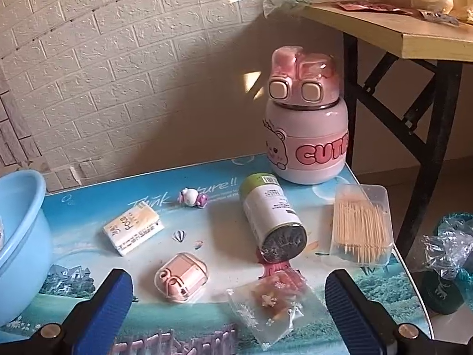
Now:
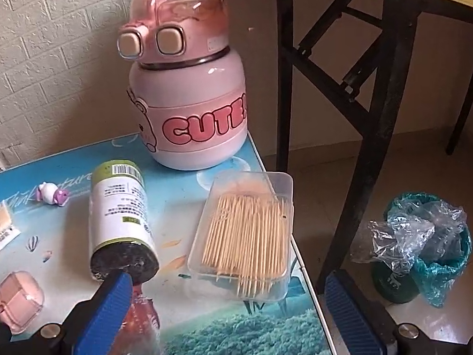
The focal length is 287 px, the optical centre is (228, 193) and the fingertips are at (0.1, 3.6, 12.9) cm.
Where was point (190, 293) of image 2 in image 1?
[325, 264]
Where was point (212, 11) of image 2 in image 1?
[331, 70]
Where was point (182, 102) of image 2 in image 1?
[312, 134]
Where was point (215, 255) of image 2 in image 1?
[341, 240]
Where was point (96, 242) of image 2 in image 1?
[268, 226]
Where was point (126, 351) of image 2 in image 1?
[291, 301]
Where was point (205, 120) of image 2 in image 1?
[326, 148]
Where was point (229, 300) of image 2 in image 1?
[352, 267]
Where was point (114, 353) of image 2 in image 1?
[279, 304]
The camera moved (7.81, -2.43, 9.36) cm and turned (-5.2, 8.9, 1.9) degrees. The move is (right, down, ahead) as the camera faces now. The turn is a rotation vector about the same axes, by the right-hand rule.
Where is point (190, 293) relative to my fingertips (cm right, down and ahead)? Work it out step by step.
Same point in image 1: (325, 264)
Lens distortion: too large to triangulate
Estimated depth ≈ 18.0 cm
Right of the camera ≈ -2.5 cm
Down from the camera ≈ 6.6 cm
Offset = (right, down, depth) − fingertips = (-2.5, 6.6, 18.0) − (0.1, 3.6, 12.9) = (-2.6, 3.0, 5.1) cm
Between the fingers? no
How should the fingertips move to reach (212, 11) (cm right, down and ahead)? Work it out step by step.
Same point in image 1: (331, 70)
Lens distortion: too large to triangulate
Estimated depth ≈ 18.6 cm
Right of the camera ≈ -1.2 cm
Down from the camera ≈ -13.8 cm
Offset = (right, down, depth) − fingertips = (-1.2, -13.8, 18.6) − (0.1, 3.6, 12.9) = (-1.3, -17.4, 5.7) cm
Between the fingers? no
